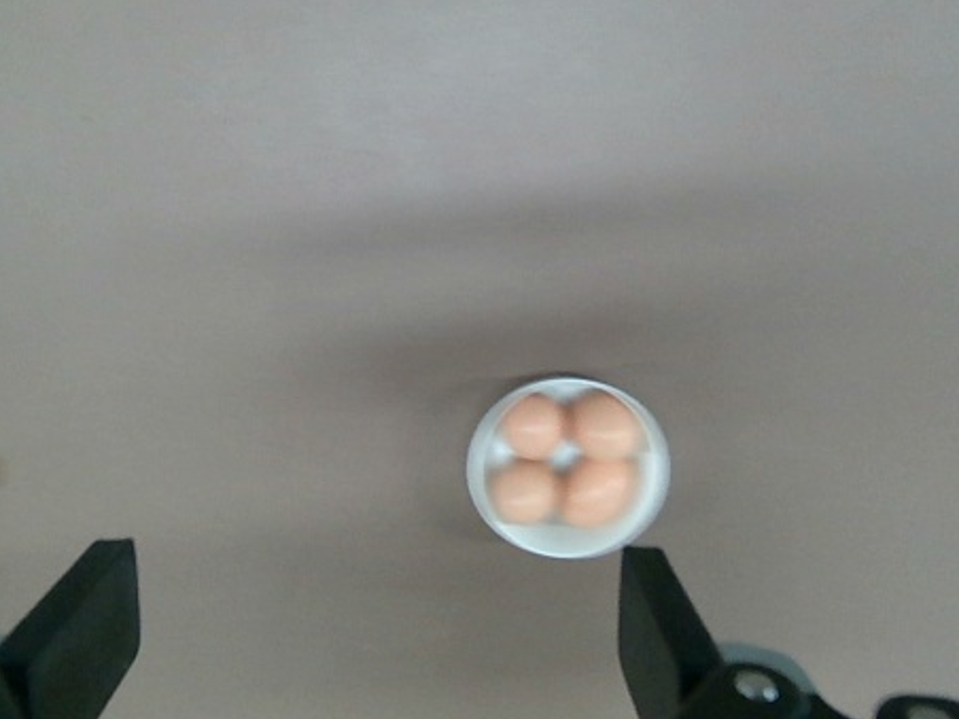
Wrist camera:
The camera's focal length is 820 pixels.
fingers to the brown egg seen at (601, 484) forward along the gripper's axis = 33.4 cm
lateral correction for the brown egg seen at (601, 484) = right
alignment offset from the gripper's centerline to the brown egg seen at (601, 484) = right 11.4 cm, down 11.7 cm
